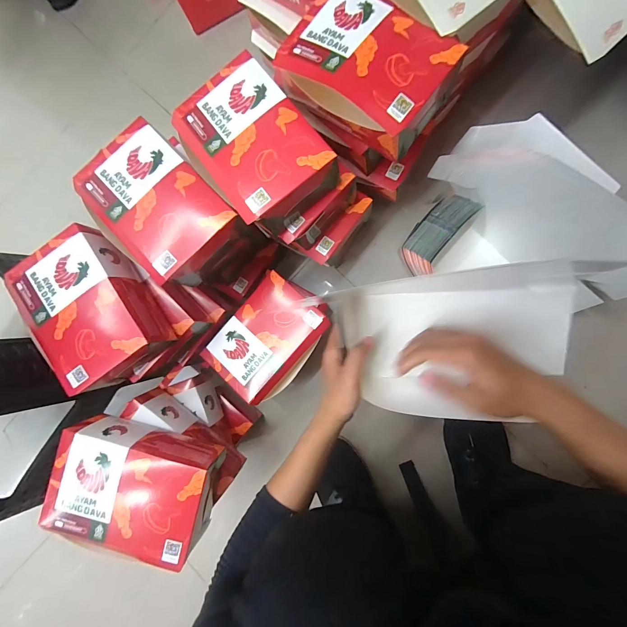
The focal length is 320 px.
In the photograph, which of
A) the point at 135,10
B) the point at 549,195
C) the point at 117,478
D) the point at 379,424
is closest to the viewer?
the point at 117,478

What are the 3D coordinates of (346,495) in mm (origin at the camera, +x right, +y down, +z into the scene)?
(55, 304, 533)

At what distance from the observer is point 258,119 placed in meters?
0.355

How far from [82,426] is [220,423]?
18.7cm

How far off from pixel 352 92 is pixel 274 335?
30.9cm

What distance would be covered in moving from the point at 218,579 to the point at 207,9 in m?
0.927

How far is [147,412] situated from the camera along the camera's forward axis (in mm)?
423

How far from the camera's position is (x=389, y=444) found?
571mm

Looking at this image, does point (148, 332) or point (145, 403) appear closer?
point (148, 332)

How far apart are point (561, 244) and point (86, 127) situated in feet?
3.037

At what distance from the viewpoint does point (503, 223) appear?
1.619 feet

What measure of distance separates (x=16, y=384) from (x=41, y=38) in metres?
0.850

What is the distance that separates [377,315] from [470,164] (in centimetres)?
25.3

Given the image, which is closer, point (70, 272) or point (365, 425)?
point (70, 272)

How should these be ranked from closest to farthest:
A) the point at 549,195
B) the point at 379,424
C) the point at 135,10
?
the point at 549,195
the point at 379,424
the point at 135,10

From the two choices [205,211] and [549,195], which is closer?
[205,211]

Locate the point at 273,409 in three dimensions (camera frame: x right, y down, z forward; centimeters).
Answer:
(-7.7, 18.3, 60.5)

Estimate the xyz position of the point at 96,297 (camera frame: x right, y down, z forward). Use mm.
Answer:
(-250, -19, 368)

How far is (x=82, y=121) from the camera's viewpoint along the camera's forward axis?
0.692 metres

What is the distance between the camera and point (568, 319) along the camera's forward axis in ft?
1.089

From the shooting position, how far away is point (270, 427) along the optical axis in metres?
0.608

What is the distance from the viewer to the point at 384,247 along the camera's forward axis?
1.934ft

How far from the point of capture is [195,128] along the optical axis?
365mm
